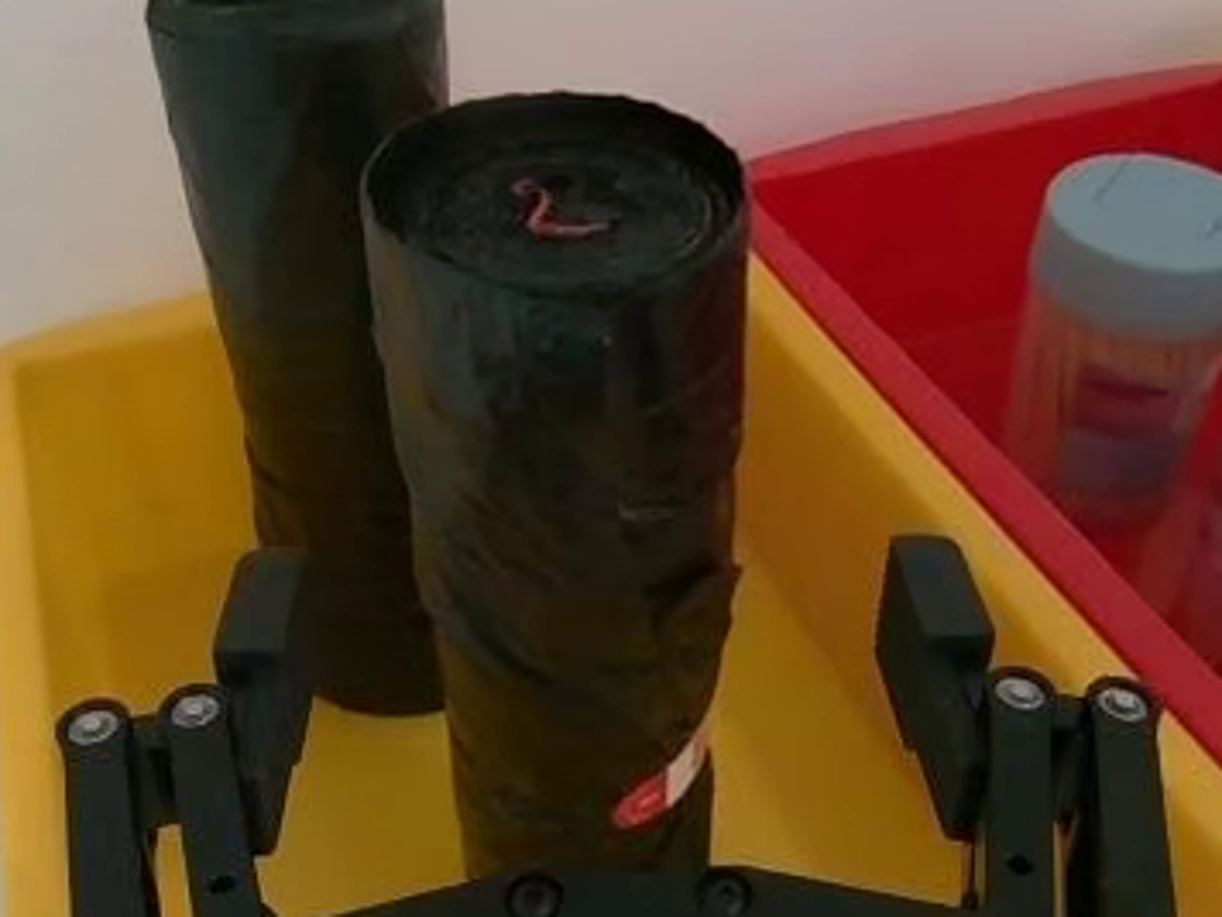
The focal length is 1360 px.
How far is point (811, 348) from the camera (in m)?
0.295
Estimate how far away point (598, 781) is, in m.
0.190
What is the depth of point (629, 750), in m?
0.187
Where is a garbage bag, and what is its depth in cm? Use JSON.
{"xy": [554, 235], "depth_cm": 15.6}
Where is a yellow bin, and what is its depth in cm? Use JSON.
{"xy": [104, 424], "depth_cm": 31.6}
